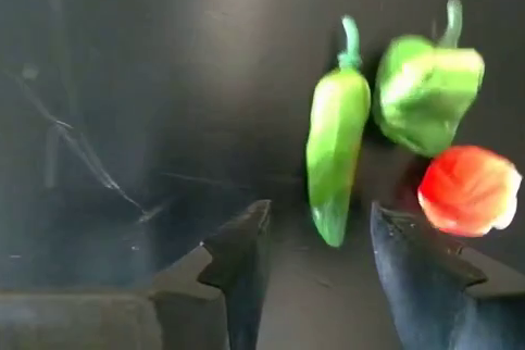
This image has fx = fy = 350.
With col = 1 - int(2 * x / width), which index would the green pepper seen at (429, 82) get, column 1 or column 0?

column 0

If I tell you to grab whichever is farther left in the image, which do you take, the green chilli seen at (336, 154) or the green pepper seen at (429, 82)?

the green chilli

